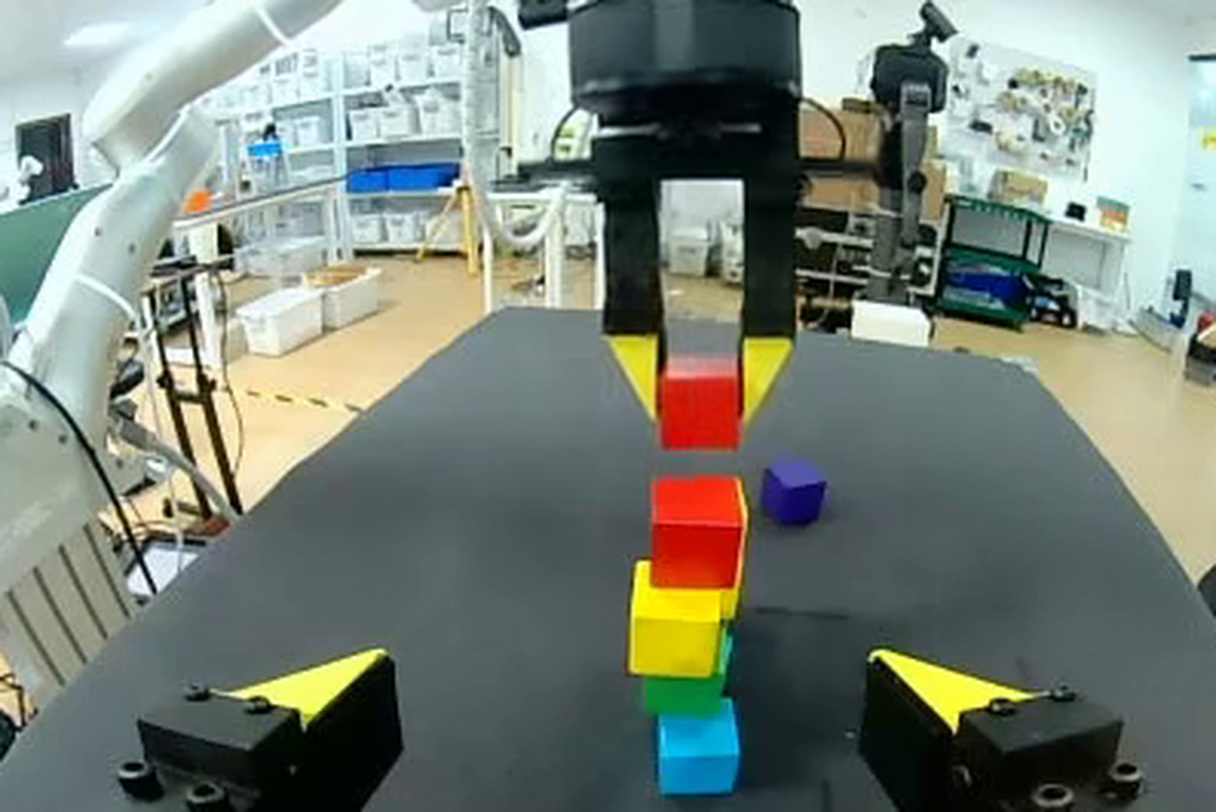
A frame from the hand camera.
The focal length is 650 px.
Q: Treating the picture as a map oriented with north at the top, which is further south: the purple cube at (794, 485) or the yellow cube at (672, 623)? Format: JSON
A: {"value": "the yellow cube"}
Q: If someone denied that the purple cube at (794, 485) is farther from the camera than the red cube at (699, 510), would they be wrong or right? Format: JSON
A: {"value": "wrong"}
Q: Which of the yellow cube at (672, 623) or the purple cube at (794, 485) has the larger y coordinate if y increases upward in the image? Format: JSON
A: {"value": "the purple cube"}
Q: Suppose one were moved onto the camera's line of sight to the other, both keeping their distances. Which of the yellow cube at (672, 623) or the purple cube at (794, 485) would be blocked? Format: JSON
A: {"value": "the purple cube"}
